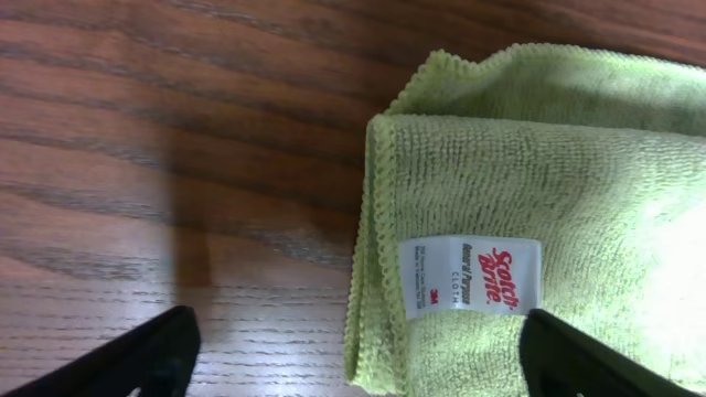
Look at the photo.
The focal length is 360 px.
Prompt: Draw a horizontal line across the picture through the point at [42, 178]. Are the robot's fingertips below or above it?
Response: In the picture, the robot's fingertips are below the point at [42, 178].

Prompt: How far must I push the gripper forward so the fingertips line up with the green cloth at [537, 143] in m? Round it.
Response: The green cloth is 0.02 metres ahead.

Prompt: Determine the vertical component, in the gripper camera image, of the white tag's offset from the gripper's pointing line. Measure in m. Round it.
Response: Moving 0.01 metres up aligns it.

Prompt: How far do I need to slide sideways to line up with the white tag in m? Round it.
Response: Looks like 0.03 metres right.

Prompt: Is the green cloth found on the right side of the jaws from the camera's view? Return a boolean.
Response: true

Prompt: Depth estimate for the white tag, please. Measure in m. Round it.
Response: Roughly 0.10 metres from the viewpoint.

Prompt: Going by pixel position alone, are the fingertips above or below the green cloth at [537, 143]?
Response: The fingertips appear below the green cloth at [537, 143] in the 2D image.

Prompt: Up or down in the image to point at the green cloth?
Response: Looks like up.

